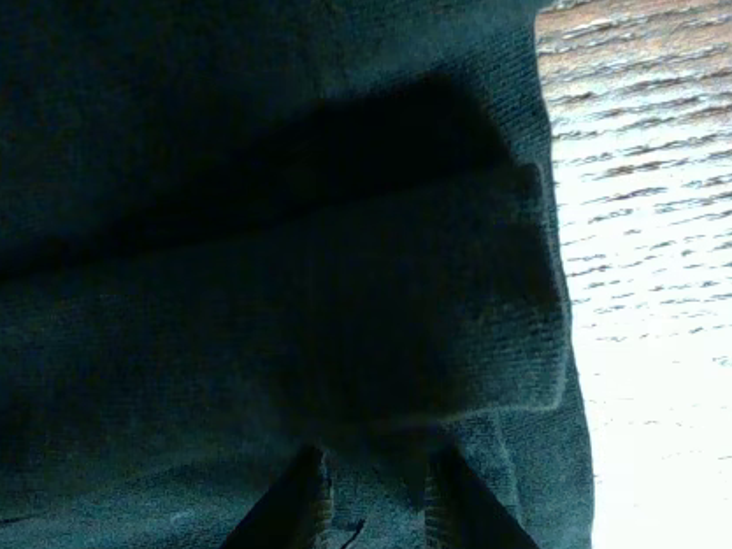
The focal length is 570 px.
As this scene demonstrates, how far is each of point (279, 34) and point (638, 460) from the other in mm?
94

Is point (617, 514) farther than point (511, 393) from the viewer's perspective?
Yes

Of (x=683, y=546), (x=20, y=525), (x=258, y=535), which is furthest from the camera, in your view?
(x=683, y=546)

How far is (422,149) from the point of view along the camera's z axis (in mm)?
69

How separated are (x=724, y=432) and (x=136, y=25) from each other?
11.2 cm

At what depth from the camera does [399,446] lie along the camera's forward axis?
91 millimetres

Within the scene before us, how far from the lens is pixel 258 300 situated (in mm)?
78

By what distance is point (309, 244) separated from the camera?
0.244ft

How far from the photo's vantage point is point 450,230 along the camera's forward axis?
72mm

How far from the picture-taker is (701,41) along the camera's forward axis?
2.49 inches

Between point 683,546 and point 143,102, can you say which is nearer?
point 143,102

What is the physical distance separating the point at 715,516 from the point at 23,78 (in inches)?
5.53

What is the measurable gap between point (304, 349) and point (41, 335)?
0.036 metres

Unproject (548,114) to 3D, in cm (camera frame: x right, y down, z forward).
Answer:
(2.2, -1.9, 6.7)

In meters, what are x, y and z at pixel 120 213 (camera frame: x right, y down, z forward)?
(-0.031, -0.008, 0.072)

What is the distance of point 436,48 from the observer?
0.063m

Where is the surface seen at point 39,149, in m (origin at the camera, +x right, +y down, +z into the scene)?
(-0.038, -0.015, 0.067)

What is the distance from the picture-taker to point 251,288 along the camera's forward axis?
3.04 inches

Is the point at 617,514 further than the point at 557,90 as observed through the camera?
Yes

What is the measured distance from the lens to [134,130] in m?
0.067

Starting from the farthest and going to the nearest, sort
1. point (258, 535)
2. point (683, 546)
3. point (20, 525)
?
point (683, 546)
point (20, 525)
point (258, 535)

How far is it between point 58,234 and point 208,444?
0.038 metres

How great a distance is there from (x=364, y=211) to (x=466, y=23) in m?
0.025
